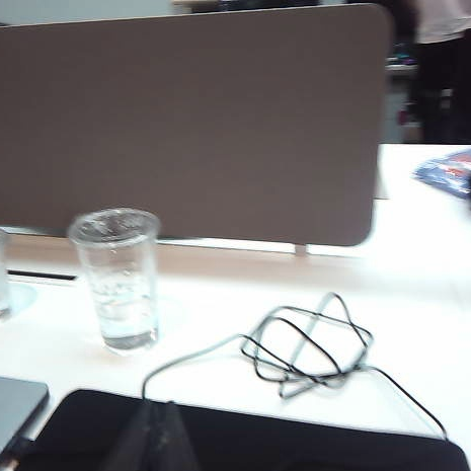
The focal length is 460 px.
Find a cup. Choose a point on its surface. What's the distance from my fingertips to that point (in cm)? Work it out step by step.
Where the fingertips would meet: at (161, 420), depth ≈ 9.6 cm
Cup: at (113, 240), depth ≈ 46.0 cm
Ahead = object depth − fingertip depth = 46.0 − 9.6 = 36.4 cm
Right of the fingertips ≈ -8.1 cm
Down from the fingertips ≈ -3.8 cm
Total distance = √(ahead² + right² + down²) = √(36.4² + (-8.1)² + (-3.8)²) = 37.5 cm
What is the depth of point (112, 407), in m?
0.441
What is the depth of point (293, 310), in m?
0.583
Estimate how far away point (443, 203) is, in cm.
88.7
